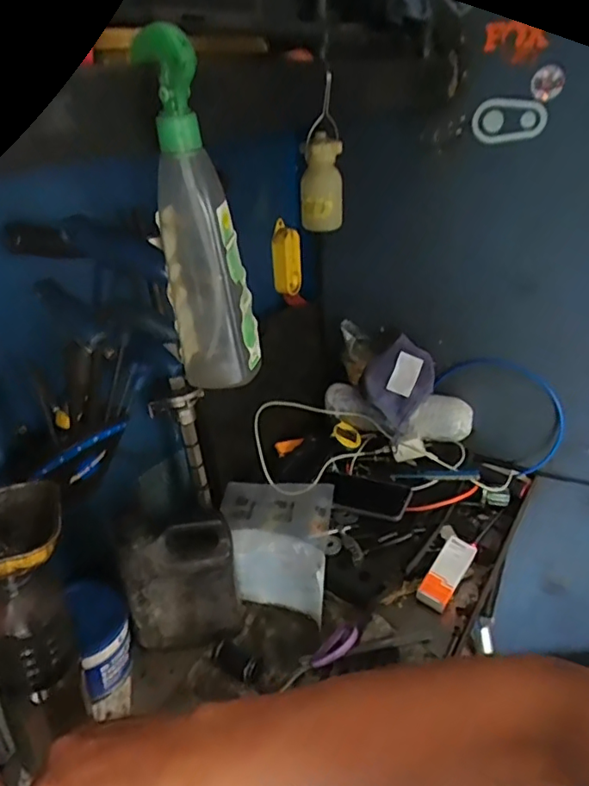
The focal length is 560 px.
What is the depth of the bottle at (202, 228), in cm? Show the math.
Edge pixels: (151, 23), (230, 388)
True size ≈ 26.9 cm
Size in the image = √((230 − 151)² + (388 − 23)²) = 373 px
Distance = focal length × true size ÷ size in the image = 560 × 26.9 ÷ 373 = 40.4 cm
